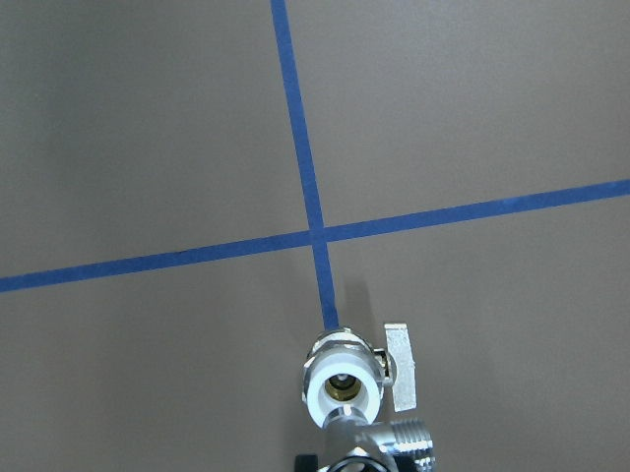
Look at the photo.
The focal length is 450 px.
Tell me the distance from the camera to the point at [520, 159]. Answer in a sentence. Along the camera's viewing axis, the point at [520, 159] is 30 cm out.
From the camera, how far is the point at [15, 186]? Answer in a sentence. In this image, the depth of the point at [15, 186] is roughly 32 cm.
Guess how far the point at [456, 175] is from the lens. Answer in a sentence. The point at [456, 175] is at a depth of 30 cm.
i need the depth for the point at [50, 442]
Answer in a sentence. From the viewpoint of this photo, the point at [50, 442] is 32 cm away.
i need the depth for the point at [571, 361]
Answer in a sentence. Seen from the camera, the point at [571, 361] lies at a depth of 29 cm.
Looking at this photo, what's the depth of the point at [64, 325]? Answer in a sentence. From the look of it, the point at [64, 325] is 32 cm from the camera.
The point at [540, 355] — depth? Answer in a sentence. In this image, the depth of the point at [540, 355] is roughly 29 cm.
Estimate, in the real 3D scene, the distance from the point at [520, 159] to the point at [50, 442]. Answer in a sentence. The distance of the point at [520, 159] from the point at [50, 442] is about 37 cm.
